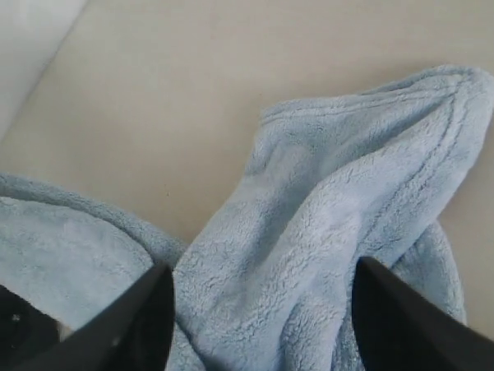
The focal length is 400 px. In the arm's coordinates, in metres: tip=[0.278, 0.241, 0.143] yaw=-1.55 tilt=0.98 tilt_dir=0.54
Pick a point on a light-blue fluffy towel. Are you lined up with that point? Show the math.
Light-blue fluffy towel: pixel (351, 177)
Going straight down, the gripper lands at: (414, 333)
Gap right in the picture ≈ -0.014 m
Gap up in the picture ≈ 0.088 m
Picture right, in the arm's axes = (cos(yaw), sin(yaw)) = (cos(-1.55), sin(-1.55)) = (0.021, -1.000)
Picture up, in the arm's axes = (-sin(yaw), cos(yaw)) = (1.000, 0.021)
Move = gap right × picture right + gap up × picture up = -0.014 × (0.021, -1.000) + 0.088 × (1.000, 0.021) = (0.088, 0.016) m
Target = tip + move = (0.278, 0.241) + (0.088, 0.016) = (0.366, 0.257) m
Length of the move = √(0.088² + 0.016²) = 0.089 m
Lined up (within 0.02 m)? 0.089 ≥ 0.02, so no
